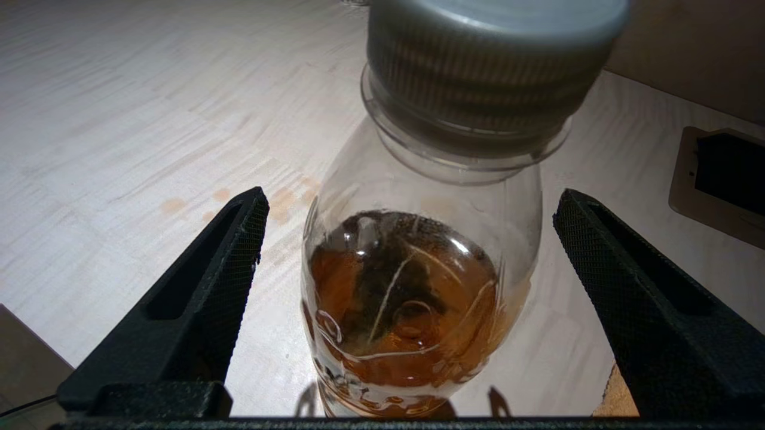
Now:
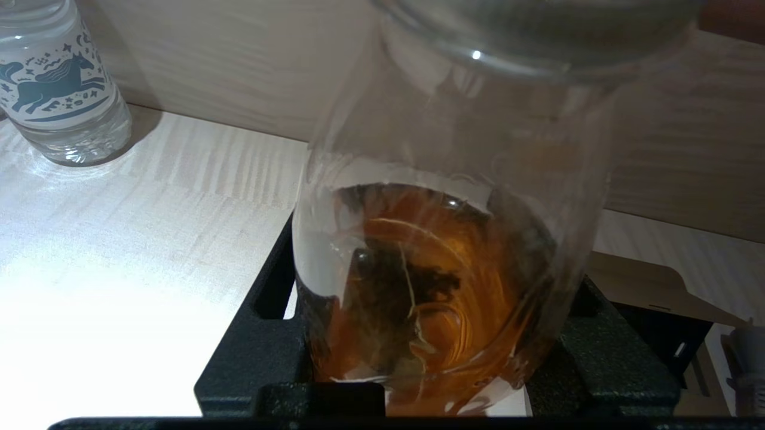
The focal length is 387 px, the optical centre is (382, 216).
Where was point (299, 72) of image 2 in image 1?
out of view
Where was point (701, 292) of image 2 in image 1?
out of view
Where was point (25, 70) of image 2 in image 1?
out of view
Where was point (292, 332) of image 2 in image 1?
on the gripper
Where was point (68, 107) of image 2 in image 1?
out of view
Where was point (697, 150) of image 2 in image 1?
out of view
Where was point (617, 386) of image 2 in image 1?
on the gripper
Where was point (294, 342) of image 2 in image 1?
on the gripper
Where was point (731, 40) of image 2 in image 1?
out of view
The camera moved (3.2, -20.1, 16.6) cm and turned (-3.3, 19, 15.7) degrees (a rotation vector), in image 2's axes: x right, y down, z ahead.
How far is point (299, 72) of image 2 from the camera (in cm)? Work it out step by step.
Match in image 1: out of view, so can't triangulate
Estimated depth ≈ 26.7 cm
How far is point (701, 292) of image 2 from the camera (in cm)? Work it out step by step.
Match in image 1: out of view, so can't triangulate
Estimated depth ≈ 29.4 cm
